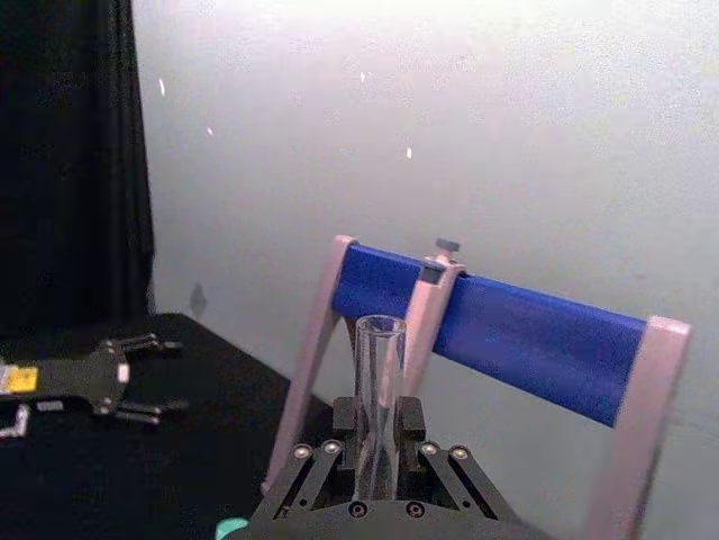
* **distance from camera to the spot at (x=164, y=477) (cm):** 46.9
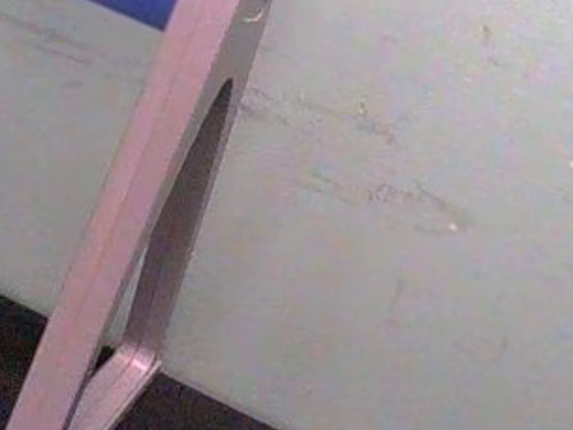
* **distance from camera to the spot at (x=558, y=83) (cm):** 37.5
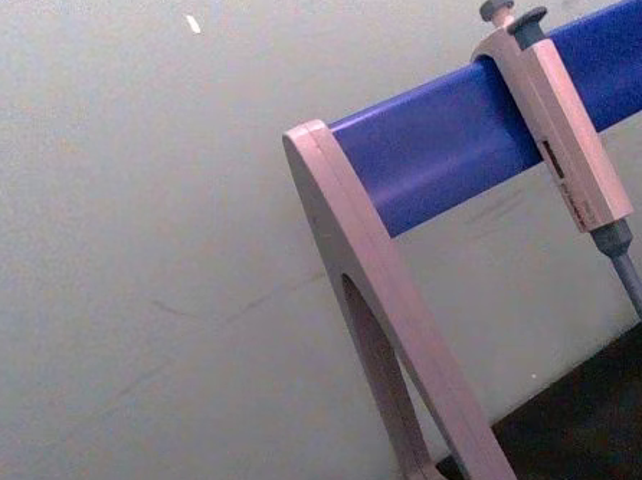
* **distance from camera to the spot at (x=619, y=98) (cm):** 30.6
